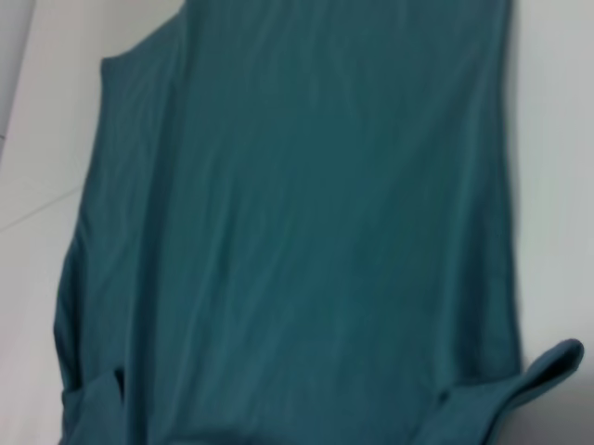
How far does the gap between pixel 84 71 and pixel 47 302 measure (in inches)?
13.19

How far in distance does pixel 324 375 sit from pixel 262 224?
13.3 centimetres

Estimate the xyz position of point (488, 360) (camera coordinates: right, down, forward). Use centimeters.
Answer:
(9.4, 6.8, 28.7)

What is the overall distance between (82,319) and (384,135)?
385 millimetres

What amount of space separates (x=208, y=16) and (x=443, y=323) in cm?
43.1

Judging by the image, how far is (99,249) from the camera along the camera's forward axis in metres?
0.60

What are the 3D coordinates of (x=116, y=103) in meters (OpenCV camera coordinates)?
(-0.222, -0.146, 0.678)

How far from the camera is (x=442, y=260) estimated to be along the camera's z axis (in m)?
0.31

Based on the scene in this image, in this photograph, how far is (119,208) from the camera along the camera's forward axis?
60.3cm

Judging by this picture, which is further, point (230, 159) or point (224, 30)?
point (224, 30)

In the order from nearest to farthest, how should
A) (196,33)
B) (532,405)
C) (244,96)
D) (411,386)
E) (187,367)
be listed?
(532,405), (411,386), (187,367), (244,96), (196,33)

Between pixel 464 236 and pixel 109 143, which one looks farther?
pixel 109 143

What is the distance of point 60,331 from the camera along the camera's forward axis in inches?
22.86

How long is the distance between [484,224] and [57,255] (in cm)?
54.5

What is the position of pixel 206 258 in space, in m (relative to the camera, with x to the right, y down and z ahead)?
(-0.080, 0.027, 0.467)

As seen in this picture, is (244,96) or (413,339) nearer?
(413,339)

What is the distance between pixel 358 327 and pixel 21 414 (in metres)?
0.46

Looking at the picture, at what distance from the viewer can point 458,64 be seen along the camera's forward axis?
1.146ft

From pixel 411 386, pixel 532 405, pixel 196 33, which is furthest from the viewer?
pixel 196 33

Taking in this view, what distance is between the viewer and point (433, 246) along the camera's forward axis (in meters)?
0.32

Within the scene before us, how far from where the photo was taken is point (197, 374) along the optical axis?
1.423 ft

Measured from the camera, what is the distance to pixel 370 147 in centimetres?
37.8

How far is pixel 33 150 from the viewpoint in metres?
0.85
